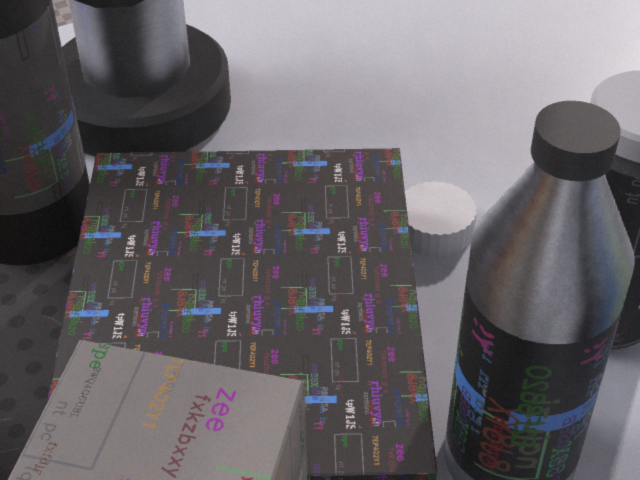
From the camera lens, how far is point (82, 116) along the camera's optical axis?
664 millimetres

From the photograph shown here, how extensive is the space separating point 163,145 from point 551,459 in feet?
1.06

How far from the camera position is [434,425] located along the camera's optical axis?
0.54 meters

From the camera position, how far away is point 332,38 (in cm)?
78.2

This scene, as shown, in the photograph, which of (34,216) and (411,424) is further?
(34,216)

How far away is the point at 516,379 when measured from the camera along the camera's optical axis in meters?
0.44

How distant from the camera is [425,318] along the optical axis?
58.9 cm

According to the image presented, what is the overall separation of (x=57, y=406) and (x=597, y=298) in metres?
0.20

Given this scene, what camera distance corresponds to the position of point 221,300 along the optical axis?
1.681 ft

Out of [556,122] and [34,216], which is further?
[34,216]

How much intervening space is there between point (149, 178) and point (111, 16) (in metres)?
0.12

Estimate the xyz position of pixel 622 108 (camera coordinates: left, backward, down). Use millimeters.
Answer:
(-137, -487, -60)

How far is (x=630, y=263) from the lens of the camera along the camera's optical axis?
0.41m

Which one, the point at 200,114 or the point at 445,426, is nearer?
the point at 445,426

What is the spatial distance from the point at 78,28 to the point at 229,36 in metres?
0.15

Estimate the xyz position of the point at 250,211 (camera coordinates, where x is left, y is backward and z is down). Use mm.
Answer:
(36, -557, -15)

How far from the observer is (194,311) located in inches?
19.98
